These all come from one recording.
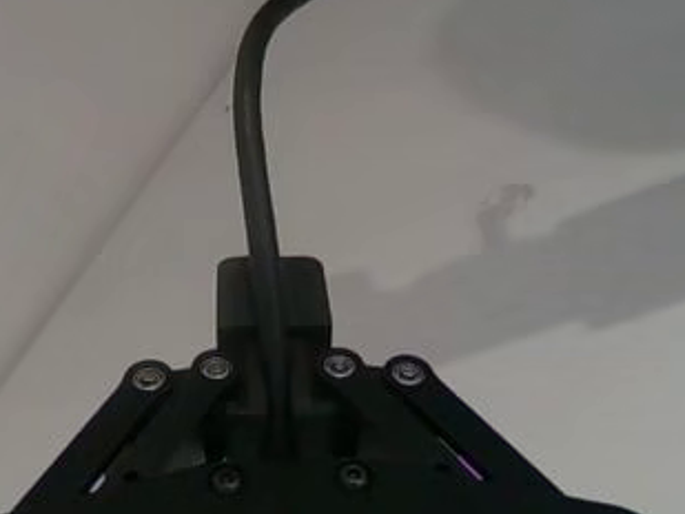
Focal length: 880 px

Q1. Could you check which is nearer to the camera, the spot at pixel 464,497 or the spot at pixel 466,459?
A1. spot at pixel 464,497

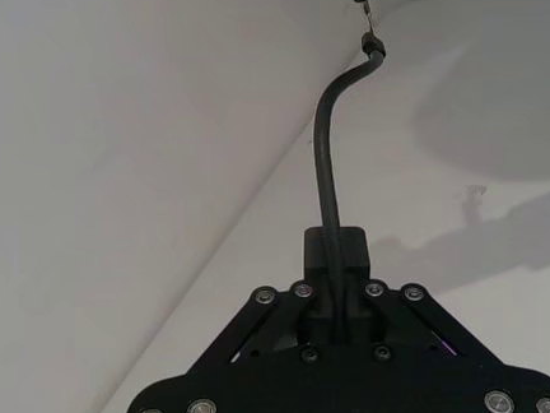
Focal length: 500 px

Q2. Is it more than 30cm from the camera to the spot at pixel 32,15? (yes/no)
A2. yes

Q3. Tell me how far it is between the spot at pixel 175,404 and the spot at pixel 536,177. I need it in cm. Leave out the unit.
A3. 40.6

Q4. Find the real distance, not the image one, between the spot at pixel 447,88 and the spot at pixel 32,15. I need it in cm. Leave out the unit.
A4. 46.7

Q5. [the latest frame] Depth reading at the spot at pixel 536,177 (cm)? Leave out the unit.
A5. 42.4

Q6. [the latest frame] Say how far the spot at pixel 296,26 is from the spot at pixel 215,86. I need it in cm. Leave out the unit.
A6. 21.1

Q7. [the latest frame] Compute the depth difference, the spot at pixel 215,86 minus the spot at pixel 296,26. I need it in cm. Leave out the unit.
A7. -12.8

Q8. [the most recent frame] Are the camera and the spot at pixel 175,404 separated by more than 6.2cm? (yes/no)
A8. yes

